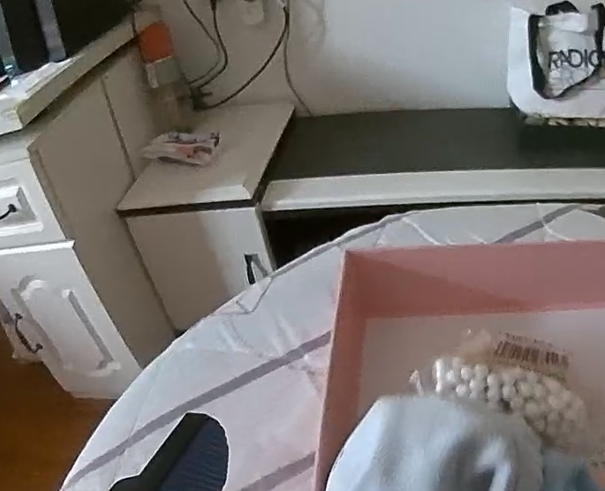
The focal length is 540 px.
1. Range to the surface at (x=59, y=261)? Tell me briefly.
1152 millimeters or so.
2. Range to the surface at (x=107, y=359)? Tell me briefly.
1334 millimeters or so.
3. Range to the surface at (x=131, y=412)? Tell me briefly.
352 millimeters or so.
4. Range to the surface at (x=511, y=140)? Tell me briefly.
1142 millimeters or so.
